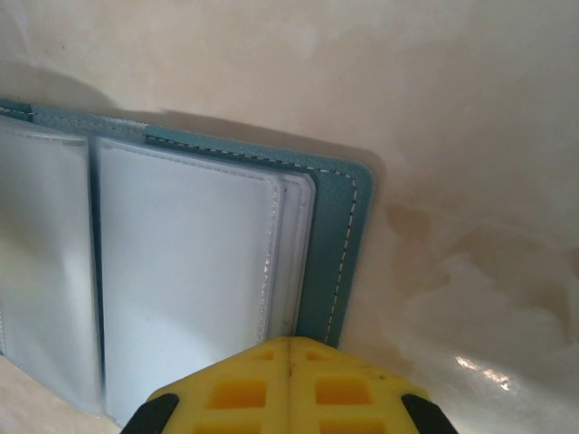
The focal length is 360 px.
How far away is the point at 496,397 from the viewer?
8.2 centimetres

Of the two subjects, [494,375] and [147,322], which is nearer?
[494,375]

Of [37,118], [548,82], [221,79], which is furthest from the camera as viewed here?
[37,118]

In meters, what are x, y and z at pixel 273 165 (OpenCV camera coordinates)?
(-0.004, -0.013, 0.084)

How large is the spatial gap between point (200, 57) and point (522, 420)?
114mm

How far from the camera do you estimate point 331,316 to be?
89 millimetres

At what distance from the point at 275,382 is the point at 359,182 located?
0.045 meters

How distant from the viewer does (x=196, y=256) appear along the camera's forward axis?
0.297ft

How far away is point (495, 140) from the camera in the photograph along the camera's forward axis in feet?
0.225

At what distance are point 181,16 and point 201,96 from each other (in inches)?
0.74

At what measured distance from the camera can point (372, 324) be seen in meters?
0.088

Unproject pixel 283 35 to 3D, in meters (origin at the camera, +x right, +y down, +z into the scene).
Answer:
(-0.001, -0.040, 0.077)

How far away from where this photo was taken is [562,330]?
74 mm

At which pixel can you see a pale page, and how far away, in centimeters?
(182, 262), 9.3 centimeters

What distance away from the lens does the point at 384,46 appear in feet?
0.233

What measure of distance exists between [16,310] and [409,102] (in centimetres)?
14.5

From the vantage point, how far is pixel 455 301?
3.13 inches

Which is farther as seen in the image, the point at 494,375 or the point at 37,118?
the point at 37,118
